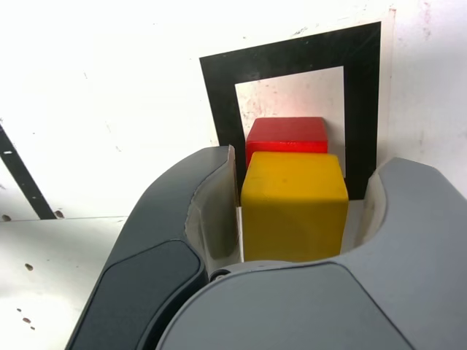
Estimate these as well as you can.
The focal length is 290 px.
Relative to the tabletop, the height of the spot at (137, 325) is 14cm.
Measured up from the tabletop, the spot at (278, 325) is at 14cm.
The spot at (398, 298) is 13cm above the tabletop.
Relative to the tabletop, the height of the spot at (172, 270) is 13cm.
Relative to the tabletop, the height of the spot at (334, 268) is 13cm.
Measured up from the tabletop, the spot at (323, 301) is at 13cm.
